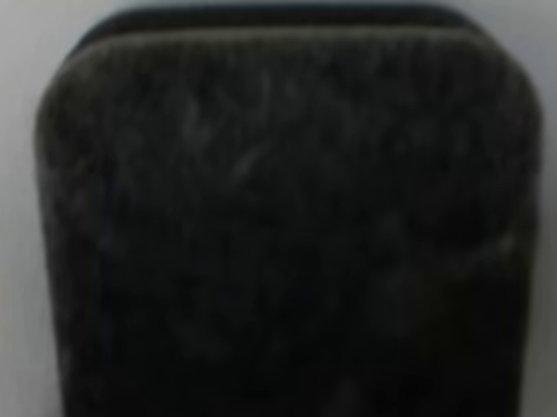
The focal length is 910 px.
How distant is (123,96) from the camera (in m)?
0.085

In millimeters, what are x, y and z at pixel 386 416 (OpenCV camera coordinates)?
(11, 21, 93)

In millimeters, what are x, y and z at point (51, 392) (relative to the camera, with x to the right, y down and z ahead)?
(-29, 24, 117)

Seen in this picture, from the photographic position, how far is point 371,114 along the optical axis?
8.5cm

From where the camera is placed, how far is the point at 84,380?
0.093 metres

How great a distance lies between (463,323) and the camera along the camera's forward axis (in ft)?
0.300

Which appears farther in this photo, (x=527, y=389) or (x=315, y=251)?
(x=527, y=389)

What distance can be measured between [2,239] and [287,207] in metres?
0.041

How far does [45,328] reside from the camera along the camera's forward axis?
114 mm

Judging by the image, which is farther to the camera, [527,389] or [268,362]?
[527,389]

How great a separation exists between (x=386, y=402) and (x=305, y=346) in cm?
1.1

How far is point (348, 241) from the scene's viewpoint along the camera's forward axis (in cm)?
8.8

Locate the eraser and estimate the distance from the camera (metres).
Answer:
[287,334], 0.090 metres

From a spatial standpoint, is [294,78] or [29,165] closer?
[294,78]

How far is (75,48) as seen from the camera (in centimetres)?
10.0

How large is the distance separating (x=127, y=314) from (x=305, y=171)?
0.075 ft

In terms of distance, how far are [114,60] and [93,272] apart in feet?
0.067

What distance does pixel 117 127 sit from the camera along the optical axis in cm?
8.5
